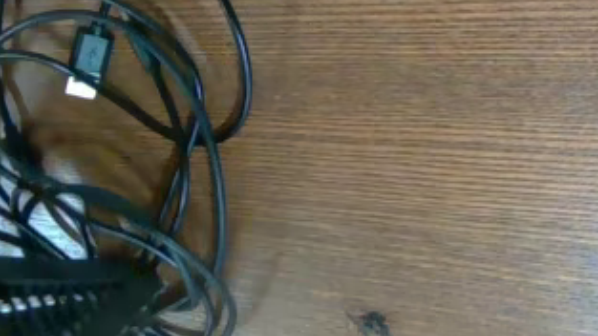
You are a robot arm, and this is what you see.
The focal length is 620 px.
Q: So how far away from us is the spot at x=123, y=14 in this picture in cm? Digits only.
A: 24.9
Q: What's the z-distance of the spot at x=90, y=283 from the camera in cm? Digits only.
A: 24.5
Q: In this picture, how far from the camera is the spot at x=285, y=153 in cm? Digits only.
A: 24.2
